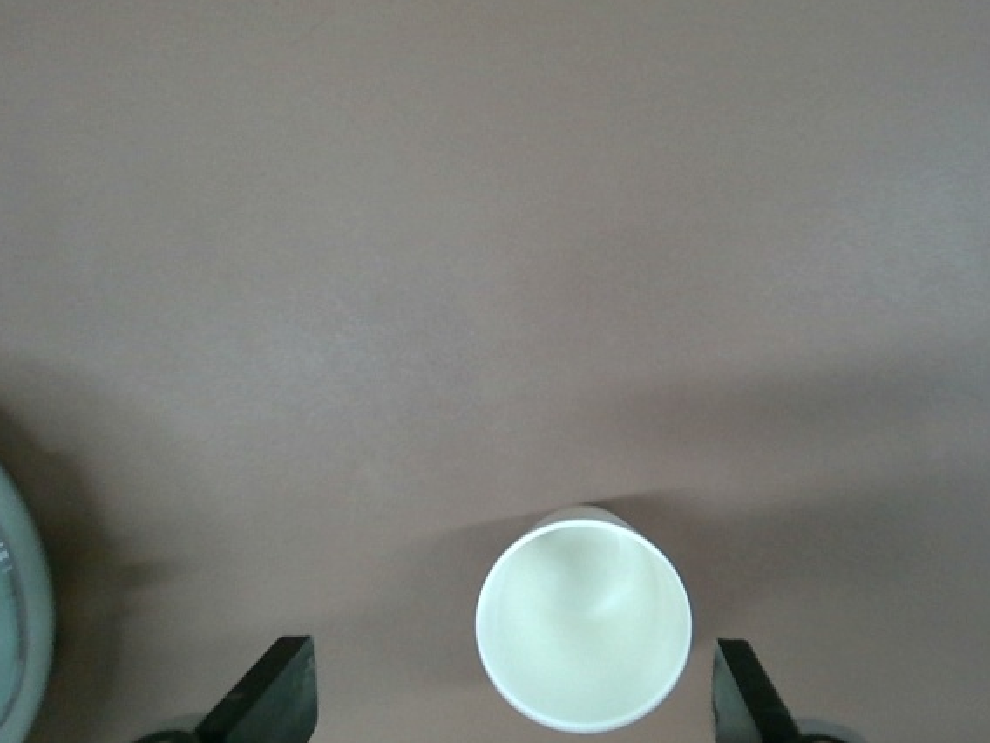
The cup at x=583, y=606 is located 16 cm from the end effector's fingertips.
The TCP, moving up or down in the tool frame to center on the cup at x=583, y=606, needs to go 4 cm down.
